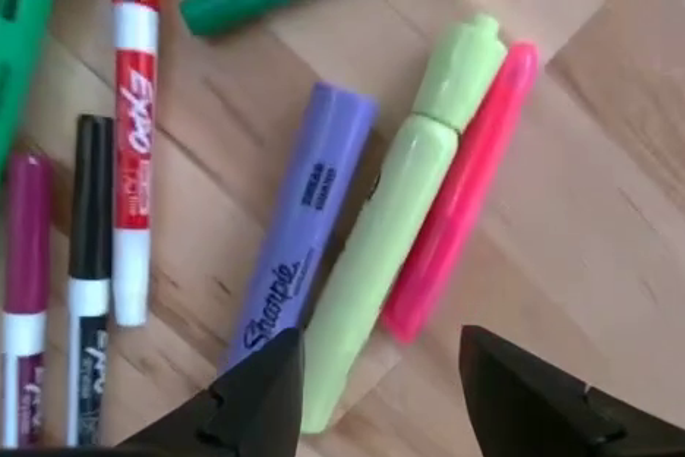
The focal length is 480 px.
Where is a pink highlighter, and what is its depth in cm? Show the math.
Position in the image: (460, 191)
Edge pixels: (395, 338), (531, 44)
Size in the image = √((531 - 395)² + (338 - 44)²) = 324 px
Real size ≈ 8.8 cm
Distance = focal length · real size / size in the image = 480 · 8.8 / 324 = 13.0 cm
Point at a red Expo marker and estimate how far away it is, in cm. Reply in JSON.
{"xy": [132, 154], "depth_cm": 13.1}
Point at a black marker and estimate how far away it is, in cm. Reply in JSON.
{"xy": [87, 271], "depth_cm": 13.6}
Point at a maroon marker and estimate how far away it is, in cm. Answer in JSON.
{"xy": [24, 293], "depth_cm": 13.8}
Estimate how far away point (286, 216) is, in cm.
12.7
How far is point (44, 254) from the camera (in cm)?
14.0
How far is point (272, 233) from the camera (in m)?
0.129
